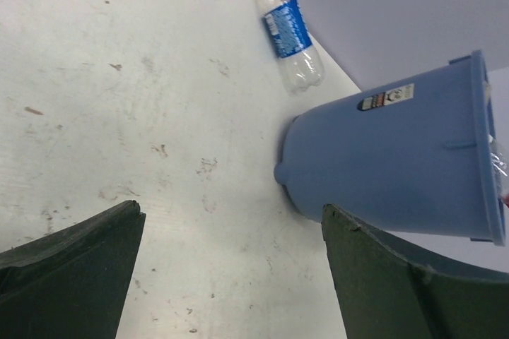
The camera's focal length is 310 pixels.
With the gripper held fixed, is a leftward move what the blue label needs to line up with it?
Yep.
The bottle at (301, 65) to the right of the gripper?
Yep.
